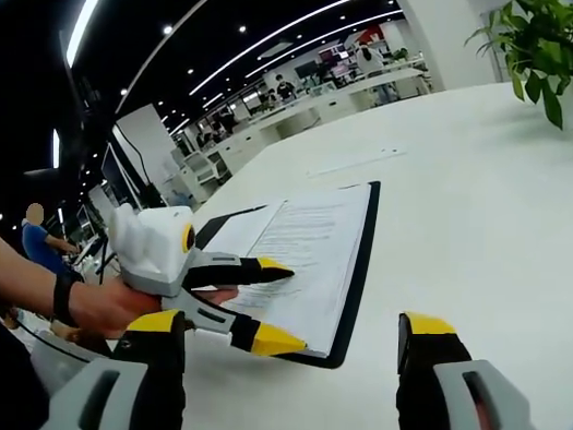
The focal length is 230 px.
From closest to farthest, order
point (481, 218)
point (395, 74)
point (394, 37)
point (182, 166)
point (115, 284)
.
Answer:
point (115, 284)
point (481, 218)
point (395, 74)
point (182, 166)
point (394, 37)

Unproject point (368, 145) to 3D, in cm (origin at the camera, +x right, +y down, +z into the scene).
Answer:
(21.4, -18.2, 56.0)

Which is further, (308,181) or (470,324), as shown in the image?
(308,181)

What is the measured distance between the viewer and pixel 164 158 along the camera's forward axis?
4191 mm

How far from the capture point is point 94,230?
1.156 m

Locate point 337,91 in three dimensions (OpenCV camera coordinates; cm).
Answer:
(64.0, -155.1, 254.6)

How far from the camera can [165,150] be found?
4243mm

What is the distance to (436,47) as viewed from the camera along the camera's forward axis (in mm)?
1544

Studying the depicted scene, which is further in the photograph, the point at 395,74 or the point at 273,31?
the point at 273,31

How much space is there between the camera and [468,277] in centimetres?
16.5

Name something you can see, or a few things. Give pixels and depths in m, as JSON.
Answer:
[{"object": "folder", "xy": [357, 266], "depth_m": 0.256}]

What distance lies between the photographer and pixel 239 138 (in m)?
2.827

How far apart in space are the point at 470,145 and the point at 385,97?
432.4 cm

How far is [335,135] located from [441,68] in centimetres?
213.4

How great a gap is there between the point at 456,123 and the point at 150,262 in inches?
25.91

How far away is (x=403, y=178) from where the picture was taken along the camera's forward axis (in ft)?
1.179

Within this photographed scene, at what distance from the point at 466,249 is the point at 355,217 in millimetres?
169

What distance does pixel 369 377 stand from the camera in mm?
146
